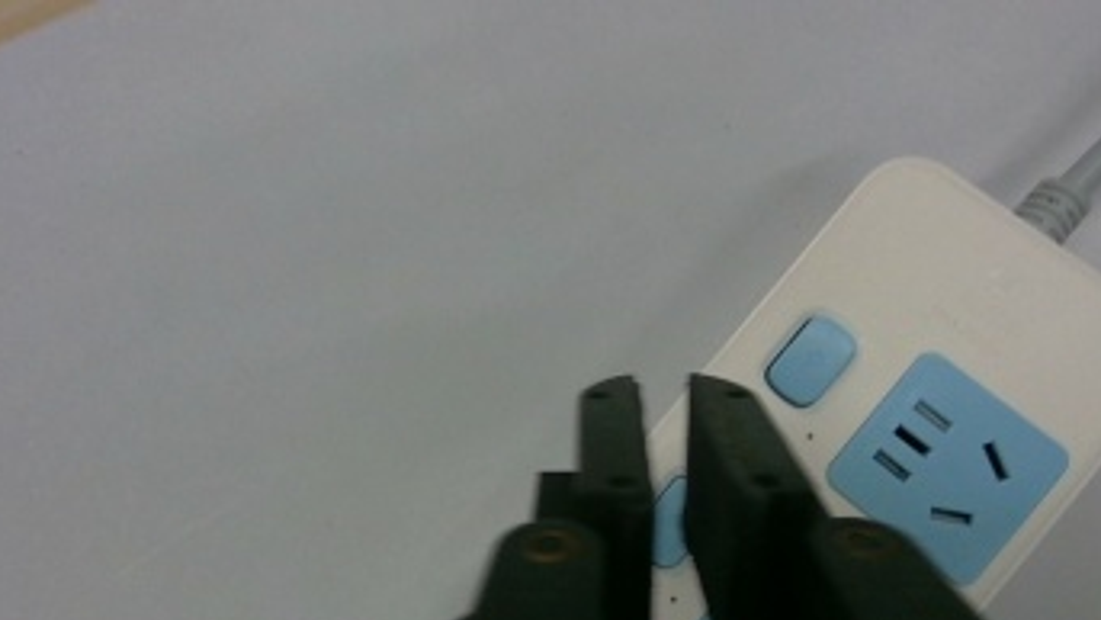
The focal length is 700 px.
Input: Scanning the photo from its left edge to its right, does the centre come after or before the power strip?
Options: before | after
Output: before
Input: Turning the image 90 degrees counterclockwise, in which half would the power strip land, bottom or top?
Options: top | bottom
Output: top
